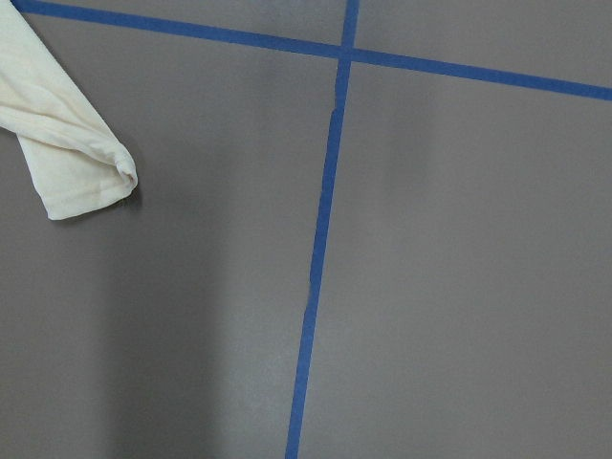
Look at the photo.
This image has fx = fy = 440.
Prompt: Tell me the distance between point (25, 200) and point (258, 40). Measure in inches.
Response: 8.6 inches

Prompt: Estimate the true distance between point (177, 401) and point (436, 336). Measure in inches.
Response: 8.5 inches

Prompt: Find the real distance, not the image one, between point (32, 280) and point (153, 398). Measure in inches.
Response: 5.2 inches

Prompt: what is distance of point (32, 280) to the camera
Measure in inches.
Response: 13.5 inches

Prompt: How far does point (25, 200) lie from the point of view of this shot (inches)?
Response: 13.4 inches

